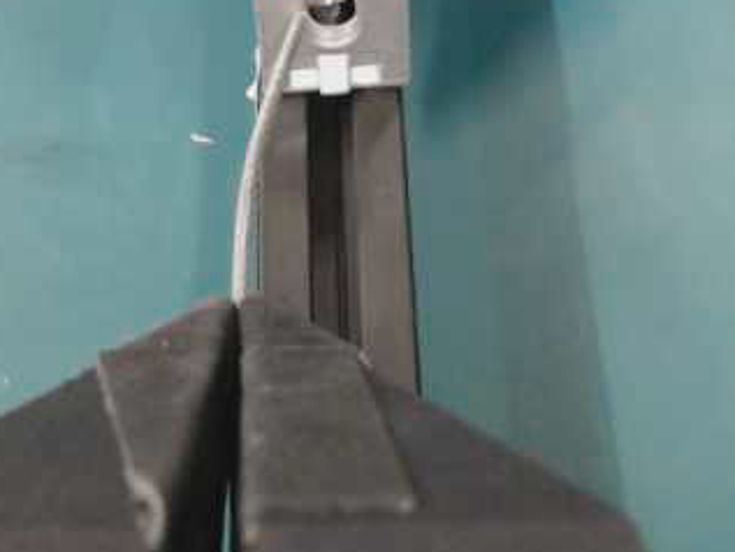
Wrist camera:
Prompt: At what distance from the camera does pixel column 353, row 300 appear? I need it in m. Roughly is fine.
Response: 0.19

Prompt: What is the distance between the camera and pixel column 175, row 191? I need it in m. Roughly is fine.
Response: 0.24

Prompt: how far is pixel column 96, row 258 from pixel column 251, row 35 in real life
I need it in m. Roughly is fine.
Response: 0.05

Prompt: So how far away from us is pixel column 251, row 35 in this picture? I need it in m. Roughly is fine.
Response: 0.26

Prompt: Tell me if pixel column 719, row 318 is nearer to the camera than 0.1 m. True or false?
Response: false

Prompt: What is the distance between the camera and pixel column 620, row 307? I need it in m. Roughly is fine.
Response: 0.23

